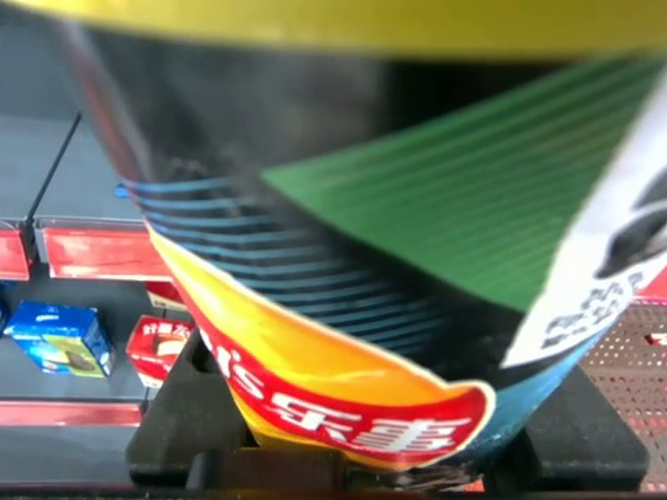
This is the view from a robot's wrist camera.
In the comparison between the point at (116,331) and the point at (6,89), the closer to the camera is the point at (6,89).
From the camera's viewpoint, the closer of the point at (117,260) and the point at (17,436) is the point at (117,260).
The z-distance from the camera to the point at (3,229) is 31.5 centimetres.
The camera is separated from the point at (34,97) by 39.3 centimetres.
The camera sees the point at (67,156) at a depth of 35.6 centimetres.
